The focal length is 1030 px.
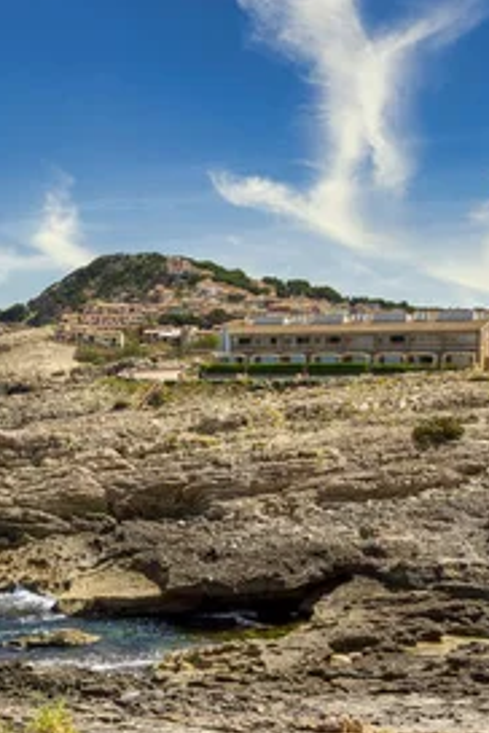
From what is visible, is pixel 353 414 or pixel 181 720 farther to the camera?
pixel 353 414

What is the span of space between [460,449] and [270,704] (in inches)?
1039

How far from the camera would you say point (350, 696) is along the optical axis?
2265 centimetres

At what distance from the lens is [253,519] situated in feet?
132

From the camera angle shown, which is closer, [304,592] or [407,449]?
[304,592]

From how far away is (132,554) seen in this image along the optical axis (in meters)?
37.9

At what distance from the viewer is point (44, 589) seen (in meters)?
37.8

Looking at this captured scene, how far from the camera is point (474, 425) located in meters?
52.4

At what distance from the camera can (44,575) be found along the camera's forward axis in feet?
127

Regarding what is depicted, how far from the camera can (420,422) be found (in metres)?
52.9

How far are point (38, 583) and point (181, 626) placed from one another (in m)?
7.08

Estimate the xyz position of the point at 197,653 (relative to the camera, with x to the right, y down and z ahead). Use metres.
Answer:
(-1.31, 7.94, 28.19)

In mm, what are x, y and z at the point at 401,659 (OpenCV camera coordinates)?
(3874, 7328, 25953)

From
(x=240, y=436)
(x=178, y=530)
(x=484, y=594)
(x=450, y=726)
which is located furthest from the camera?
(x=240, y=436)

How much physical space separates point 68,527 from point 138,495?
3.29m

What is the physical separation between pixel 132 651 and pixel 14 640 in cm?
373

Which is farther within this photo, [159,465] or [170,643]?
[159,465]

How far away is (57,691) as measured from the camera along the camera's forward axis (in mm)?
23440

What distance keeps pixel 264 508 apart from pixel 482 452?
10.6 meters

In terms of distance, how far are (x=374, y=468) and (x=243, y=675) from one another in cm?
1993

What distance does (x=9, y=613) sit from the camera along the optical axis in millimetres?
34933

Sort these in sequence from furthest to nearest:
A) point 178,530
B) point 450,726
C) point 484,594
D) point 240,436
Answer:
point 240,436
point 178,530
point 484,594
point 450,726

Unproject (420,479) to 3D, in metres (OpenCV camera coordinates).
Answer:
(7.07, 4.65, 42.43)
